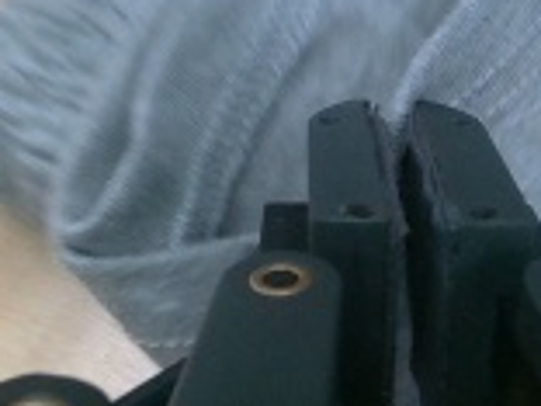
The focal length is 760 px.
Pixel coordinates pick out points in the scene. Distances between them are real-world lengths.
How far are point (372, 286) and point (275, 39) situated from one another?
5.9 centimetres

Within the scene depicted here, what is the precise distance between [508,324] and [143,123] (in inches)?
2.64

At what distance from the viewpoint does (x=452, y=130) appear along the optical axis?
0.329 feet

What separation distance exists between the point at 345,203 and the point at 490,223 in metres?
0.016

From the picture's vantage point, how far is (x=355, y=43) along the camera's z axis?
127 millimetres

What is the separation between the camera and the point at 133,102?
0.123 m

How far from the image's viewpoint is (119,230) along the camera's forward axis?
12.3 cm

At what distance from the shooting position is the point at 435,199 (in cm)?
8.6

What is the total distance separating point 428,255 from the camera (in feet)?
0.284

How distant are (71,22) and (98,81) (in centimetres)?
1.3

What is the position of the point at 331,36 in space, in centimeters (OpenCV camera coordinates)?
(1.1, -2.9, 12.8)

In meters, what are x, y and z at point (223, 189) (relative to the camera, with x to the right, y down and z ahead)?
(-0.008, -0.002, 0.128)

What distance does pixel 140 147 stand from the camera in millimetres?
121

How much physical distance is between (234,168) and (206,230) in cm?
1.1

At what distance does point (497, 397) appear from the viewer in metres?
0.084

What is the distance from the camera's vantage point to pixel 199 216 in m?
0.127

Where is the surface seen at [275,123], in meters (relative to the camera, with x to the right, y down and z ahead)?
(0.001, -0.014, 0.129)
